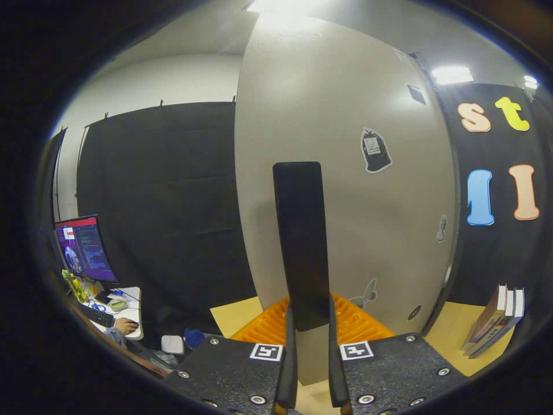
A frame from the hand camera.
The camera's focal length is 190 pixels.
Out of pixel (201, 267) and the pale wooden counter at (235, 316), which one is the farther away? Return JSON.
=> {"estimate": "pixel (201, 267)"}
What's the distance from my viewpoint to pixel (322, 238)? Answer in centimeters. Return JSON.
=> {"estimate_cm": 12}
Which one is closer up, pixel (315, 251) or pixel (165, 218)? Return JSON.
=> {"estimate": "pixel (315, 251)"}
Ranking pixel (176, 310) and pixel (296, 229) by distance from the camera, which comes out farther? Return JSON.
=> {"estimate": "pixel (176, 310)"}
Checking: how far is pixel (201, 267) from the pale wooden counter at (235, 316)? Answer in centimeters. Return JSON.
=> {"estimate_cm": 31}
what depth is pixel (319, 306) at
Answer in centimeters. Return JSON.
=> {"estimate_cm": 12}
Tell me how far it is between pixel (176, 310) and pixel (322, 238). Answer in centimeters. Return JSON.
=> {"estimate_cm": 113}
